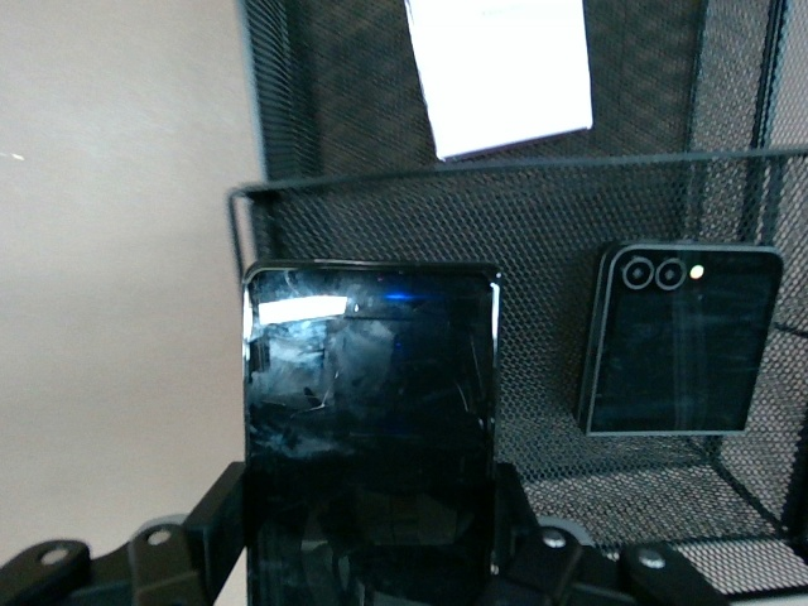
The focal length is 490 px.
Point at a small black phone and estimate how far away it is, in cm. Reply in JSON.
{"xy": [681, 338], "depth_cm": 19.9}
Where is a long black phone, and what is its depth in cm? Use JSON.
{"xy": [369, 431], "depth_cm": 14.0}
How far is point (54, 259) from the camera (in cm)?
31.1
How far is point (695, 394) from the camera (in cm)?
20.6
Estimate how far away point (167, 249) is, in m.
0.313
